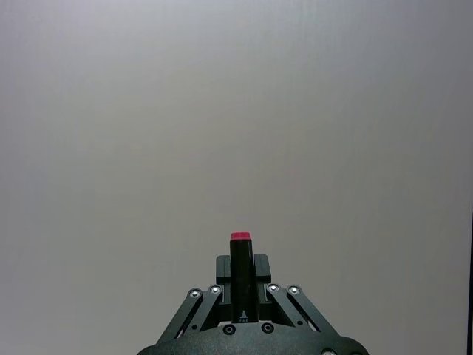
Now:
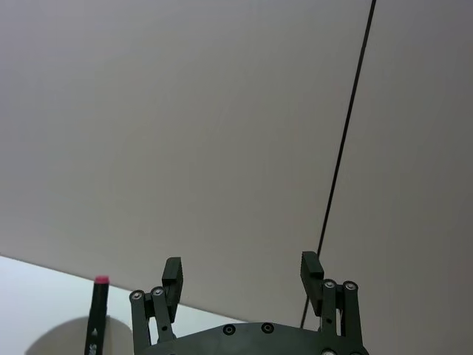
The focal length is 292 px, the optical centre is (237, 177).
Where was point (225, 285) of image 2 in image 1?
out of view
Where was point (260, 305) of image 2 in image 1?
out of view
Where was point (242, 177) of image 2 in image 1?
[341, 292]
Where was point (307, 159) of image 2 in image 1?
[421, 270]
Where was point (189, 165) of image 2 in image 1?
[276, 276]
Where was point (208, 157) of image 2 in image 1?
[299, 268]
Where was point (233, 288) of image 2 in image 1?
out of view
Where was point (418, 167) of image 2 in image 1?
out of view
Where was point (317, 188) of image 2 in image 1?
[439, 308]
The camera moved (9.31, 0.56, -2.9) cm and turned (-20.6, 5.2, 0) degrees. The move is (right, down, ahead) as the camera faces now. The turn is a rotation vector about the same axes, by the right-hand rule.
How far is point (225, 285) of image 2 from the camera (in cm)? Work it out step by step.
Same point in image 1: out of view, so can't triangulate
Depth by eye ~ 50.3 cm
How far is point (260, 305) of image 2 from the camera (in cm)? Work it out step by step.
Same point in image 1: out of view, so can't triangulate
Depth by eye ~ 49.7 cm
